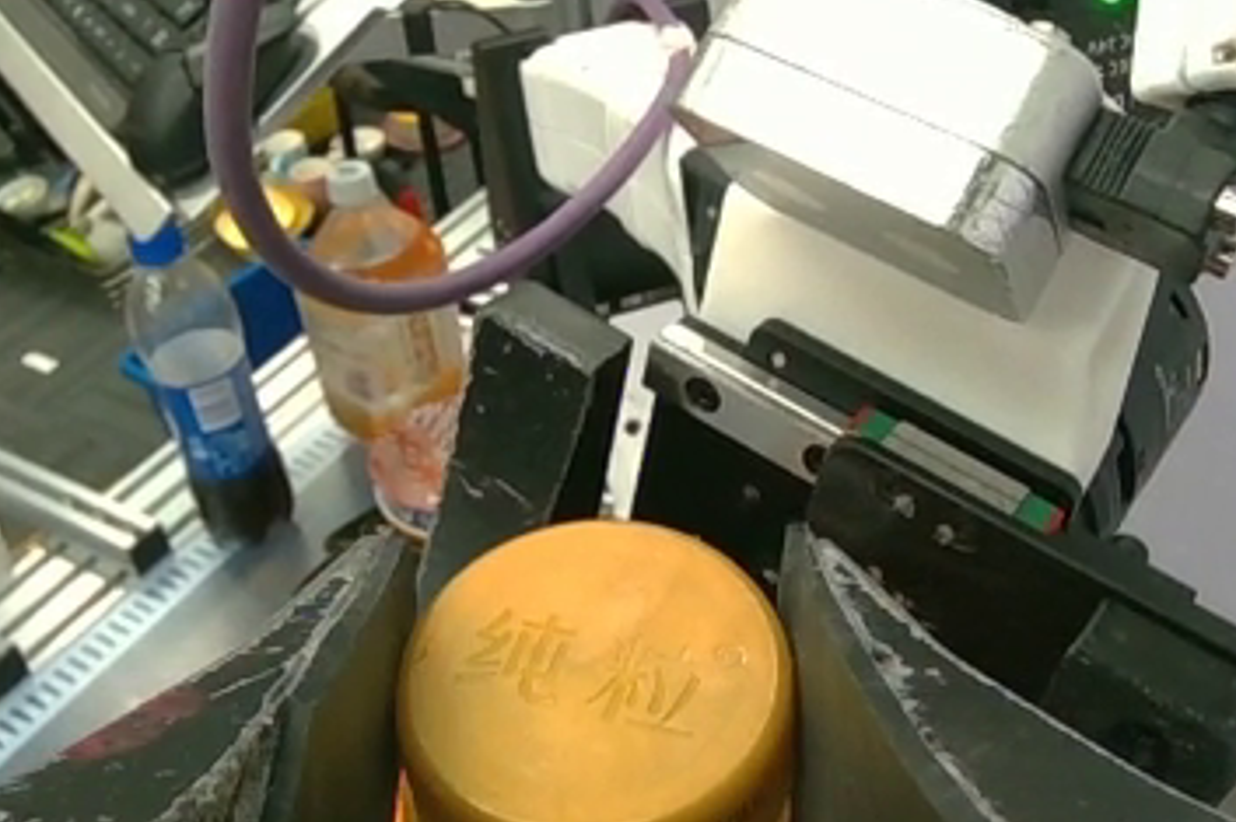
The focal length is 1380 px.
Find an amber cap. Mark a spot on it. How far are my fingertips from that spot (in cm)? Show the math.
Where the fingertips would meet: pixel (602, 565), depth ≈ 14.9 cm
Amber cap: pixel (593, 715), depth ≈ 12.4 cm
Ahead = object depth - fingertip depth = 12.4 - 14.9 = -2.5 cm
Right of the fingertips ≈ 0.0 cm
Down from the fingertips ≈ 1.0 cm
Straight-line distance = √(ahead² + right² + down²) = √((-2.5)² + 0.0² + 1.0²) = 2.7 cm
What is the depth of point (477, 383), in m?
0.191
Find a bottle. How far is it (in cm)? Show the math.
Location: (183, 316)
Opposite edges: (160, 403), (248, 368)
Size in pixels = √((248 - 160)² + (403 - 368)²) = 95 px
Actual size ≈ 5.6 cm
Distance from the camera = focal length · actual size / size in pixels = 1380 · 5.6 / 95 = 81.3 cm
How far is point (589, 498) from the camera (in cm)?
19.7
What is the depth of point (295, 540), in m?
0.909
